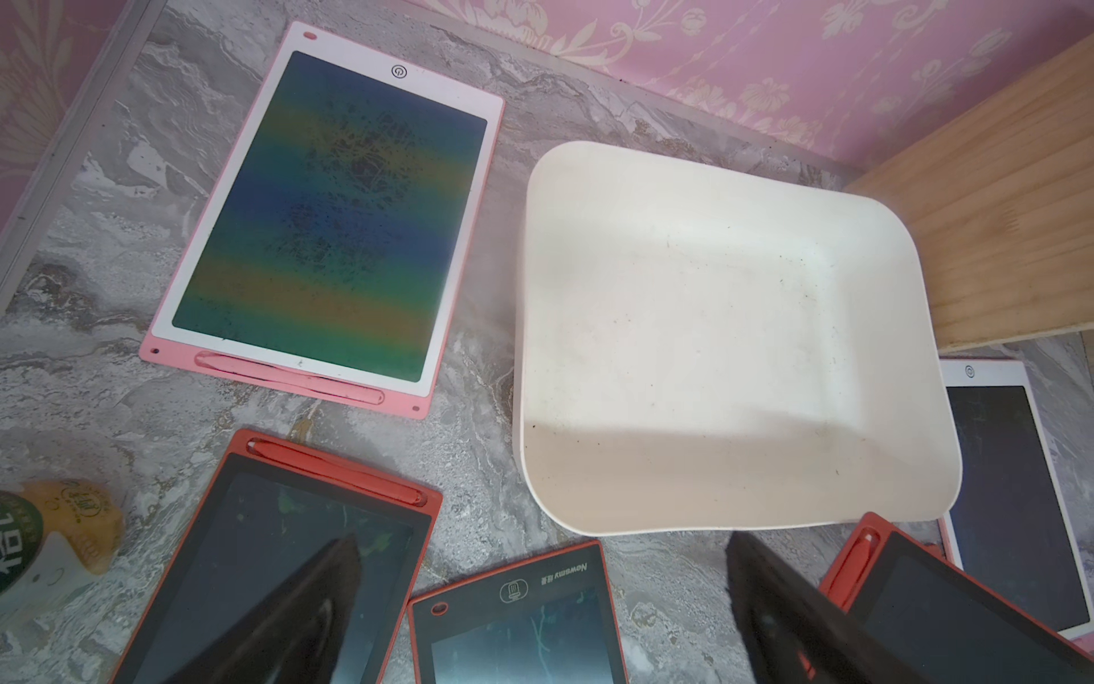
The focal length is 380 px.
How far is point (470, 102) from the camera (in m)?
0.35
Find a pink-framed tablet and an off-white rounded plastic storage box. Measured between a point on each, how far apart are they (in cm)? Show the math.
Pink-framed tablet: at (309, 300), depth ≈ 28.4 cm
Off-white rounded plastic storage box: at (731, 393), depth ≈ 35.1 cm
Difference in the image plane ≈ 35.3 cm
Depth difference = 35.1 - 28.4 = 6.7 cm
Total distance = √(difference in the image plane² + depth difference²) = √(35.3² + 6.7²) = 35.9 cm
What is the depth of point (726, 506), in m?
0.31
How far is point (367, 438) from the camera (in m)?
0.28
